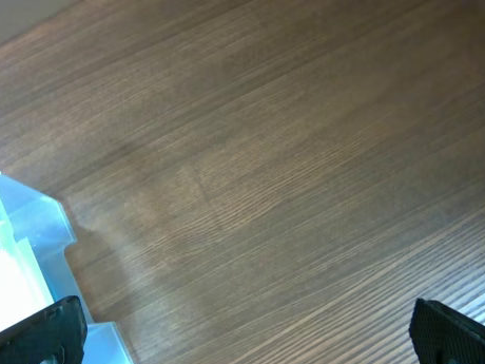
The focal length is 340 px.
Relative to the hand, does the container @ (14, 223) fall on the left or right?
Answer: left
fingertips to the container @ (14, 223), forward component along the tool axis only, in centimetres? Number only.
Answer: 17.9
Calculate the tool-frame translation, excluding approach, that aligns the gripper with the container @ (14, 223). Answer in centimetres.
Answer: left 20.9, down 7.6
